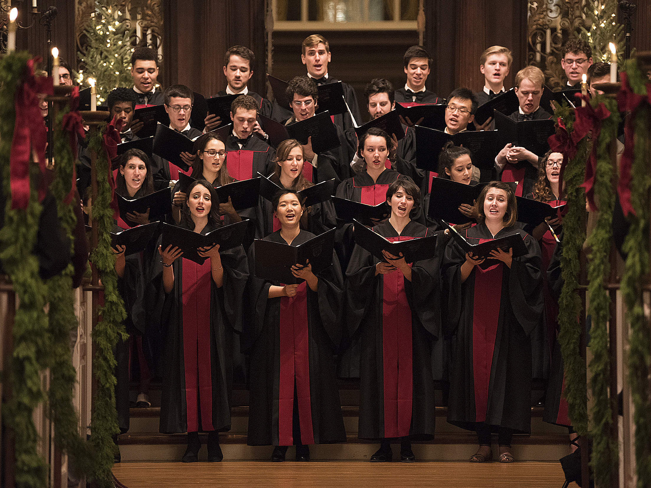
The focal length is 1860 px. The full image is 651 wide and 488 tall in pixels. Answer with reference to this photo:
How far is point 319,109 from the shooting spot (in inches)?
522

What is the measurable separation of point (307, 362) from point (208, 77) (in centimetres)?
788

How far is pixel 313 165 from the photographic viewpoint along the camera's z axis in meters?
13.0

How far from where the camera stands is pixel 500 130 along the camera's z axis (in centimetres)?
1215

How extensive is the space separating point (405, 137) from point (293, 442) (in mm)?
3735

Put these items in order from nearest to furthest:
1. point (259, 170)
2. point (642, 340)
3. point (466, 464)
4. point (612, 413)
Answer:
point (642, 340)
point (612, 413)
point (466, 464)
point (259, 170)

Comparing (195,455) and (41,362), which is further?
(195,455)

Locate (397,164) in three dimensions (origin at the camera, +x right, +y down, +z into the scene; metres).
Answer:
(0.51, -0.57, 13.17)

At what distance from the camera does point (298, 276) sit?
10.7 m

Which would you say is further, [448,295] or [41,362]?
[448,295]

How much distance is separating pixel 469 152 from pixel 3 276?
6619 millimetres

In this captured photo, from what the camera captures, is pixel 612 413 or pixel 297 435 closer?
pixel 612 413

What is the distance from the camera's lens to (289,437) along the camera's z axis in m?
10.7

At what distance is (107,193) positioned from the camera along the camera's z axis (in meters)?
8.44

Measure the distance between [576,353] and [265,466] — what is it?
112 inches

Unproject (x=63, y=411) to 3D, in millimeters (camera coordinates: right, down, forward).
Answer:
(-944, 604, 6689)

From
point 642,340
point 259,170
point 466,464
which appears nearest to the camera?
point 642,340

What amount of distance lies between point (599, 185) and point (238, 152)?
636 centimetres

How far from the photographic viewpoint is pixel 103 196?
27.6 feet

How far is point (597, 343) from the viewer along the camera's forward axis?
696cm

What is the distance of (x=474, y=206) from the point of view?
1106cm

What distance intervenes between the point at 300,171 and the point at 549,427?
7.34ft

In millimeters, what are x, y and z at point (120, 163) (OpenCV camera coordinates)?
(-1319, -522, 11989)
